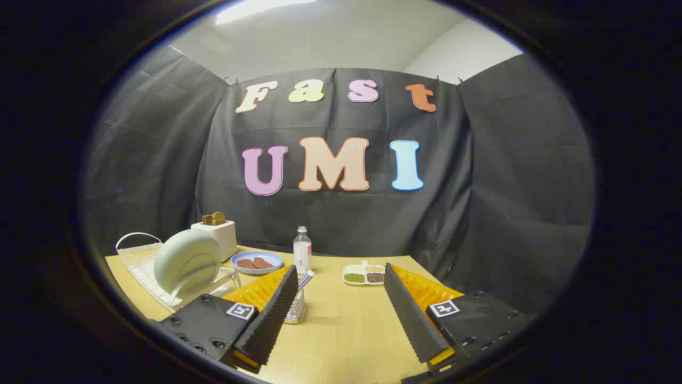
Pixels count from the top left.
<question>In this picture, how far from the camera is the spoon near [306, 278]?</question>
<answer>approximately 25.2 cm</answer>
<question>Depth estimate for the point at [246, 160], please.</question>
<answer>approximately 90.3 cm</answer>
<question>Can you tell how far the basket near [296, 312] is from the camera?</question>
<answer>approximately 27.8 cm</answer>
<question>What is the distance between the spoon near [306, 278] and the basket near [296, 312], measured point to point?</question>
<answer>approximately 13.0 cm</answer>
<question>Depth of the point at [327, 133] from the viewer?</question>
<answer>approximately 90.8 cm</answer>
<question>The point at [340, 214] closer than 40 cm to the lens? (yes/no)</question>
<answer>no</answer>
